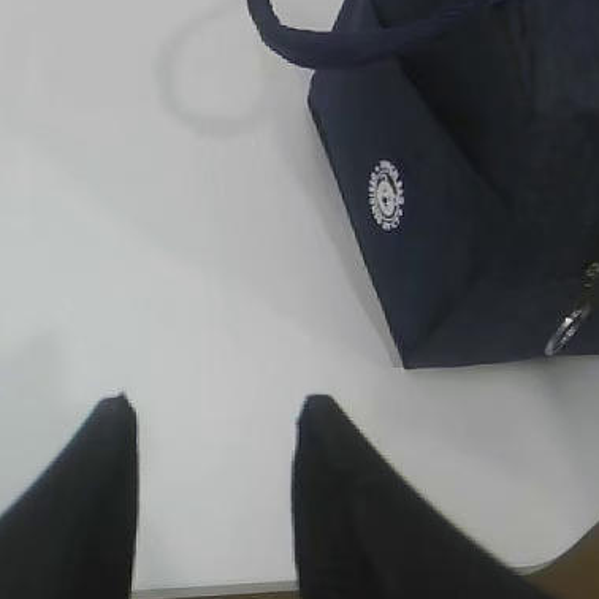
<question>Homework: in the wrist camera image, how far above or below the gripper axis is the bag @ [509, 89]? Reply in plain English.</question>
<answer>Estimate: 2.9 centimeters up.</answer>
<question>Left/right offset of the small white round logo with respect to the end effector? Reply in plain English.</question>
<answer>From here, 8.3 centimeters to the right.</answer>
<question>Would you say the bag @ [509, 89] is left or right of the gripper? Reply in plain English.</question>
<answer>Right, judging by the image.</answer>
